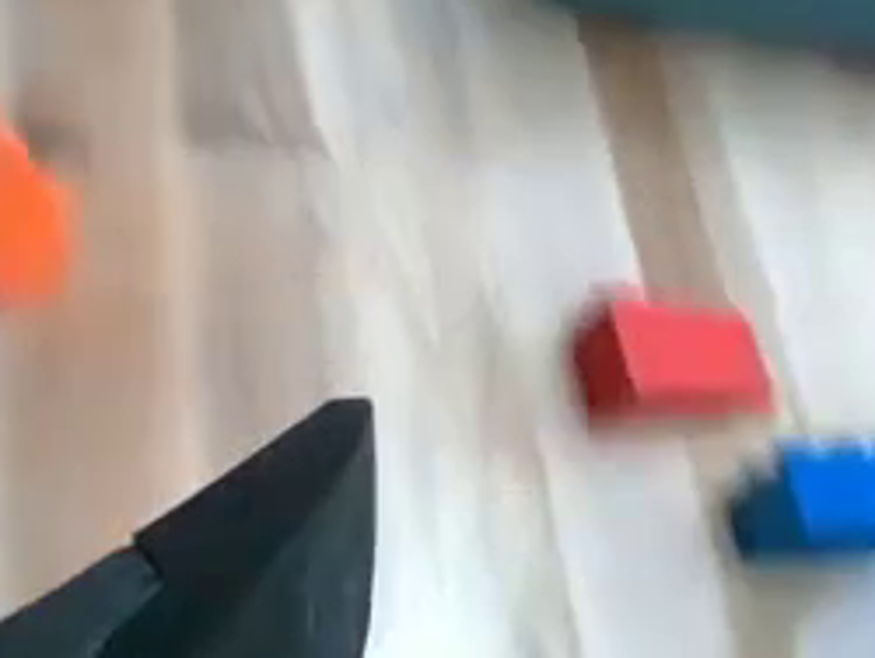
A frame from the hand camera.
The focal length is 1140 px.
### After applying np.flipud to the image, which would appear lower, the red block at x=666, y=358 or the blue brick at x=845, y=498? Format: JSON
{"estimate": "the red block"}

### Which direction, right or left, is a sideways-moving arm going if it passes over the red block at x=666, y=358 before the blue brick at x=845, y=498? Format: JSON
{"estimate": "right"}

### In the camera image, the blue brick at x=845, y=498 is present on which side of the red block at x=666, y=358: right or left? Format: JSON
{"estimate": "right"}

